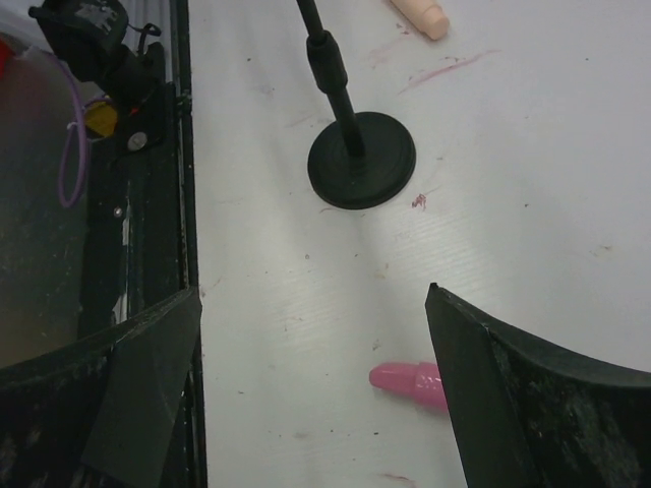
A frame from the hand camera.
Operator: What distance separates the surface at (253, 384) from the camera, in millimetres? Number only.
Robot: 347
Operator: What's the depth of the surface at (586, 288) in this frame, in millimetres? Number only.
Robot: 305
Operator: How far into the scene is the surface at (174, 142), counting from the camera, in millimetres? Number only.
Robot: 501
